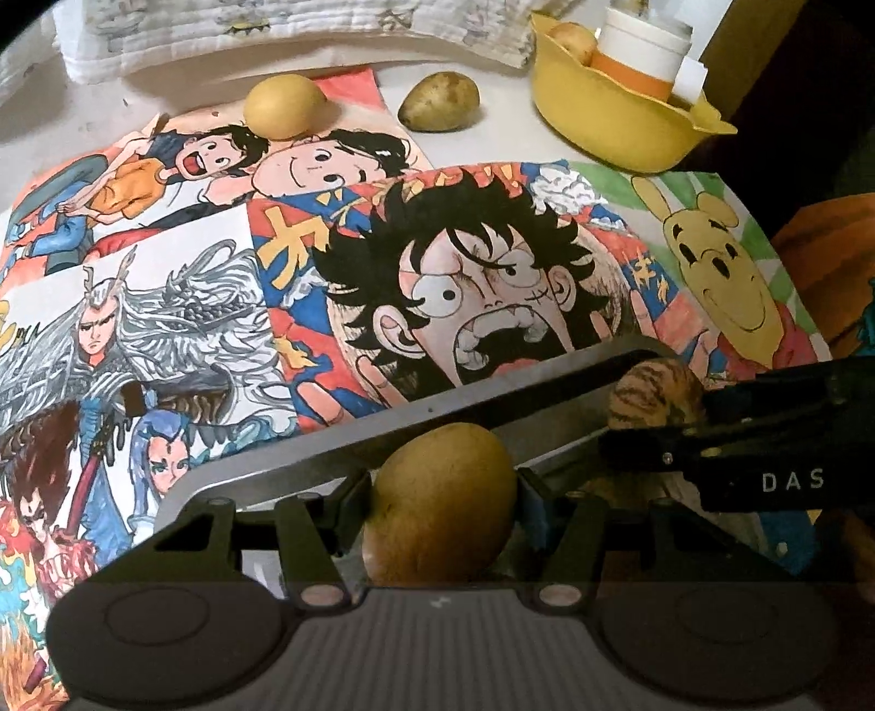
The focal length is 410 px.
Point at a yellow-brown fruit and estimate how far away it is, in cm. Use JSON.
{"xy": [443, 503], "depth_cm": 12.0}
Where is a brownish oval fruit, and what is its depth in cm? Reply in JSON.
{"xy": [441, 102], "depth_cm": 26.0}
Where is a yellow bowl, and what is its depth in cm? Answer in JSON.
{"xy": [613, 126], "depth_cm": 26.6}
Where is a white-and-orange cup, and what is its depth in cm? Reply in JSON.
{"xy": [640, 60], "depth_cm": 22.8}
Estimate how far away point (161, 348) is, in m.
0.175
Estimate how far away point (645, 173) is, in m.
0.337
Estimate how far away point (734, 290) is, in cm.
29.3
